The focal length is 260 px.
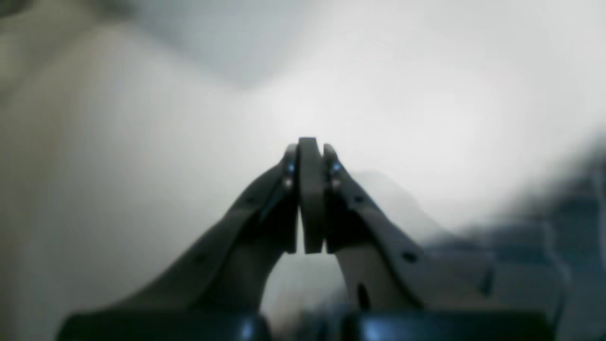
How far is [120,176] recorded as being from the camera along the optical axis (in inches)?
8.10

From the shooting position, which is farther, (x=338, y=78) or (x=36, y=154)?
(x=36, y=154)

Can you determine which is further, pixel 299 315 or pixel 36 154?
pixel 36 154

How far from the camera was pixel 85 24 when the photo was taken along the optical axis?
0.237m

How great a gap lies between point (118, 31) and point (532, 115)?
0.303m

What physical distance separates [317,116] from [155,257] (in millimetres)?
156

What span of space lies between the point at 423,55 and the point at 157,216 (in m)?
0.206

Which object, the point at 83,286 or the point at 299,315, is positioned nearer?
the point at 299,315

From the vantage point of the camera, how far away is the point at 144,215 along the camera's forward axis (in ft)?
0.639

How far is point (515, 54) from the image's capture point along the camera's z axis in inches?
4.94

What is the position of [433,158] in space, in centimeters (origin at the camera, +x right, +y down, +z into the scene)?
(6.6, -0.8, 13.5)

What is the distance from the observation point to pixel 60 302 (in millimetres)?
223

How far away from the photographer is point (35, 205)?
24.5 cm

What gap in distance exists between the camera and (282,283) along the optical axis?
157 mm

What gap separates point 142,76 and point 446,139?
0.225m

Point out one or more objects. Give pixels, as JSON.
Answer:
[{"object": "blurred t-shirt", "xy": [544, 237]}]

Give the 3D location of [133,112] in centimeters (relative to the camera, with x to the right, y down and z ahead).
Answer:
(-14.1, -4.9, 20.6)

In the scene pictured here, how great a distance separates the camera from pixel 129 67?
0.692ft
